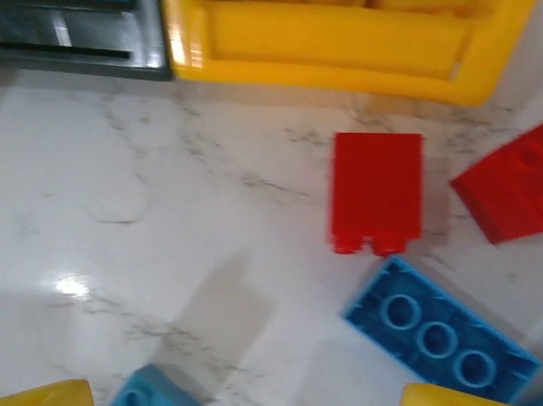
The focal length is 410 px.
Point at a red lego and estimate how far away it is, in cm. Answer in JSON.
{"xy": [520, 192], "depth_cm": 13.5}
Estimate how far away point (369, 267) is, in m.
0.175
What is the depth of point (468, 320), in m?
0.151
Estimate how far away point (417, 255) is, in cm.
17.4
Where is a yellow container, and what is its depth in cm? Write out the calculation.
Pixel: (315, 38)
Opposite edges: (170, 47), (513, 47)
Size in pixels = 513 - 170 = 343 px
Real size ~ 11.8 cm
Distance = focal length * real size / size in pixels = 410 * 11.8 / 343 = 14.1 cm
